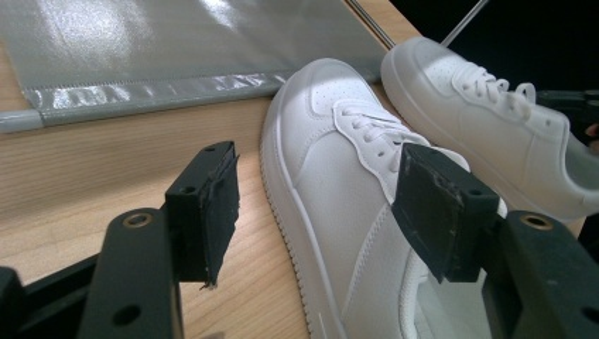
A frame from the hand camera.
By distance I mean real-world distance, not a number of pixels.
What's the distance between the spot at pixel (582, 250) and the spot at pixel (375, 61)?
approx. 403 millimetres
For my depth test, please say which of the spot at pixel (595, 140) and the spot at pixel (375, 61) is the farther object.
the spot at pixel (375, 61)
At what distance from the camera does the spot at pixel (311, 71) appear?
approx. 244 millimetres
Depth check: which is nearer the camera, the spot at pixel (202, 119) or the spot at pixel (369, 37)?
the spot at pixel (202, 119)
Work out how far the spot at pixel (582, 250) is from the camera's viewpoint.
approx. 61 millimetres
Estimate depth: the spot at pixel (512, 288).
approx. 66 millimetres
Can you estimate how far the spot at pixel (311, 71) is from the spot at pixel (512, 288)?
approx. 209 millimetres
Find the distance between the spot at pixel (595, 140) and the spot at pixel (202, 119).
approx. 384 millimetres
